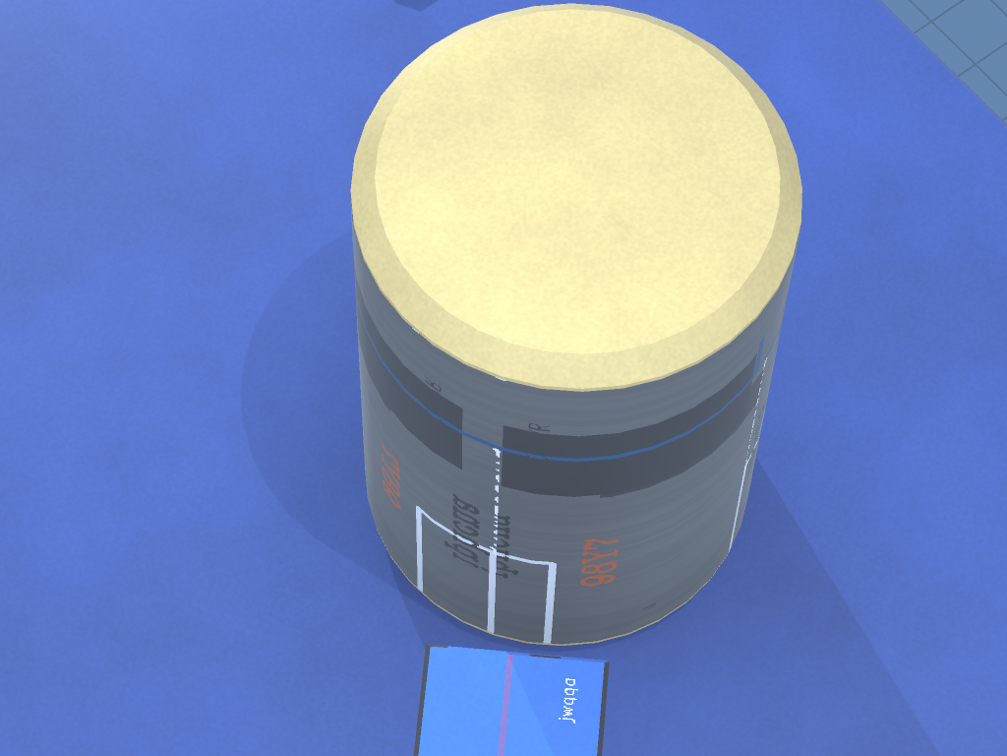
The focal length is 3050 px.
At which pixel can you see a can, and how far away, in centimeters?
[567,315], 48.3 centimeters

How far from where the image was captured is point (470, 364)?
0.484 meters

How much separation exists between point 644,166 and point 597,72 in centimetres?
2.0

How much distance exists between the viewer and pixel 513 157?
1.631 ft

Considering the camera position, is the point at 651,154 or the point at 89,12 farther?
the point at 89,12

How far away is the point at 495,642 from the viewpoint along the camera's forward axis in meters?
0.576

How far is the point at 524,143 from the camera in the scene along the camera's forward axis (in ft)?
1.636

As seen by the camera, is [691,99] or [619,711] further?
[619,711]

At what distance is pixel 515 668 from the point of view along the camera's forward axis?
0.488m

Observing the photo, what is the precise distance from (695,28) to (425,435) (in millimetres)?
161

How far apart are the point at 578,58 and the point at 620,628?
11.8cm

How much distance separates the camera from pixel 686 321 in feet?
1.585

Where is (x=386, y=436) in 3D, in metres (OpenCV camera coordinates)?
(-0.020, 0.010, 0.535)

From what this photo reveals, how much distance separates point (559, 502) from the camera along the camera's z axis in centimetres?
51.8

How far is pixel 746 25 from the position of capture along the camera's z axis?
0.644 metres

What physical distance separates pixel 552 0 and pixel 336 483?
12.2cm

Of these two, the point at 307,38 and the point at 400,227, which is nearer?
the point at 400,227

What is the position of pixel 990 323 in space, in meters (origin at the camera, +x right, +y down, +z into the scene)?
(0.098, -0.011, 0.611)
